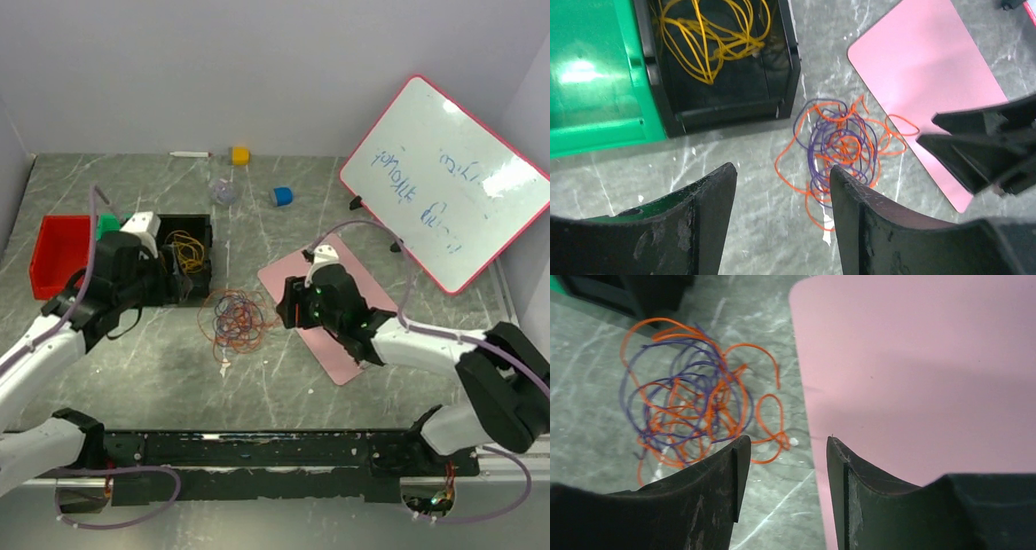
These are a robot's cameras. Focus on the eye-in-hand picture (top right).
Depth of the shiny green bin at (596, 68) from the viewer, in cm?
22.9 centimeters
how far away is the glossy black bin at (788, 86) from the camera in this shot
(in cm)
22.8 centimeters
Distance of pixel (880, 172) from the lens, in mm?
338 millimeters
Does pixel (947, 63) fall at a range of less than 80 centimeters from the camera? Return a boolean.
true
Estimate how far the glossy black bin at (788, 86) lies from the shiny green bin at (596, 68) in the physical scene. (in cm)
18.1 centimeters
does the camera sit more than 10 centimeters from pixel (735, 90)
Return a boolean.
true
